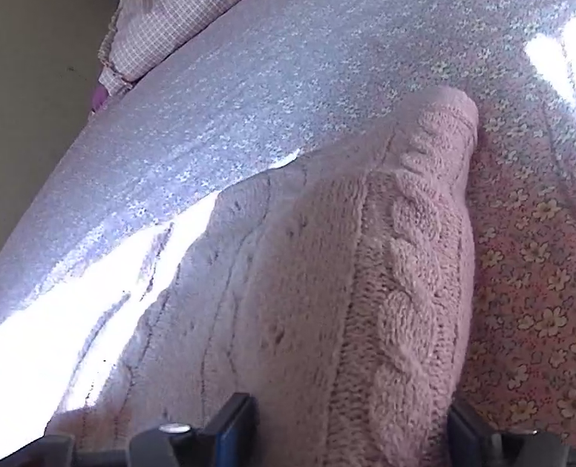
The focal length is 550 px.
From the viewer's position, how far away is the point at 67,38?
104.04 inches

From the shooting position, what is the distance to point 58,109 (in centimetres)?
244.2

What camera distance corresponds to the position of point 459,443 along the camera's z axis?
0.101 m

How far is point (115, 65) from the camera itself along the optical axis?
1.078m

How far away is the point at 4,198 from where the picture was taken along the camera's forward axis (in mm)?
2031

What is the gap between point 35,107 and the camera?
91.74 inches

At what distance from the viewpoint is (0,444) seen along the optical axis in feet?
1.377
